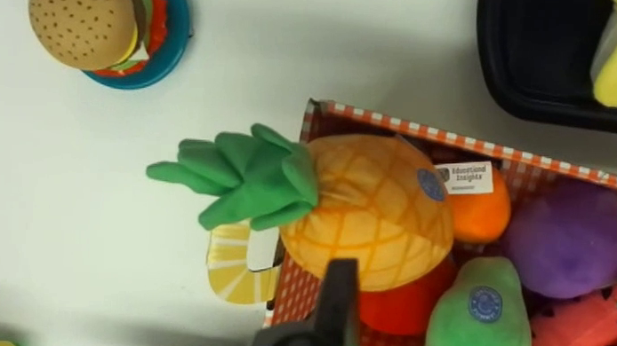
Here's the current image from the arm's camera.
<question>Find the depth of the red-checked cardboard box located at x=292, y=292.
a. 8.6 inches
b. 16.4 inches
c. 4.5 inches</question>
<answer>b.</answer>
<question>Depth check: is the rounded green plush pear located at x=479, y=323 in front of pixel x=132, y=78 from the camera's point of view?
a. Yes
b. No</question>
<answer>a.</answer>
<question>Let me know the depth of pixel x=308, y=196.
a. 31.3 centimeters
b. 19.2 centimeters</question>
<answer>a.</answer>
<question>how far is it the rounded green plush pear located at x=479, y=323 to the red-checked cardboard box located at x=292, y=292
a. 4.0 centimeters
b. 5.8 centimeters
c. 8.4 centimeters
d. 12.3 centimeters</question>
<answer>d.</answer>
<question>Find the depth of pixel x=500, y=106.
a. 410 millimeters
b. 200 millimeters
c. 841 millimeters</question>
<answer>a.</answer>
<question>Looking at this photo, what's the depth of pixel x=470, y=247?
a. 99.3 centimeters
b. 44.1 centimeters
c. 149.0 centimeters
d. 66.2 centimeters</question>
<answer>b.</answer>
